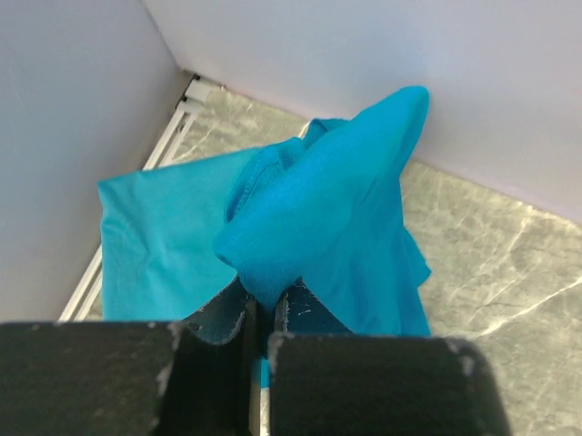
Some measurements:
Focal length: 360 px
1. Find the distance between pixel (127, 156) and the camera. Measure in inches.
about 15 inches
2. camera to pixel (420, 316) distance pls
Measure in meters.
about 0.30 meters
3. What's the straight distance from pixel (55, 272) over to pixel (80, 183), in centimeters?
about 10 centimeters
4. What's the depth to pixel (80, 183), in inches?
about 14 inches
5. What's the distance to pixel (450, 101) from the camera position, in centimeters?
about 26 centimeters
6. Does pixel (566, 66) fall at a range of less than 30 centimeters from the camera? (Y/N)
Y
